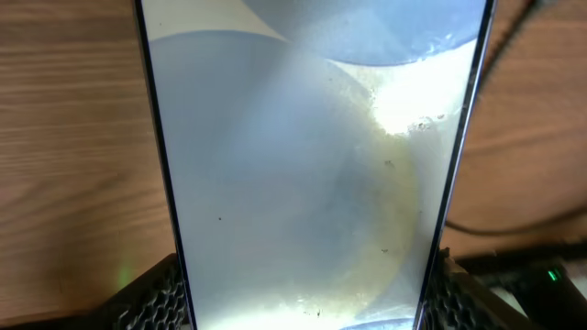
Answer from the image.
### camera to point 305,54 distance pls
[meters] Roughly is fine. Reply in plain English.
From the lens, point 305,54 is about 0.07 m away.

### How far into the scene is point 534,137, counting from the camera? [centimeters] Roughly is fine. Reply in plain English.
The depth of point 534,137 is 23 cm.

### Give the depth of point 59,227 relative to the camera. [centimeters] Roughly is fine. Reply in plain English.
Looking through the camera, point 59,227 is about 22 cm away.

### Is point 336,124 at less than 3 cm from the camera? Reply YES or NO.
NO

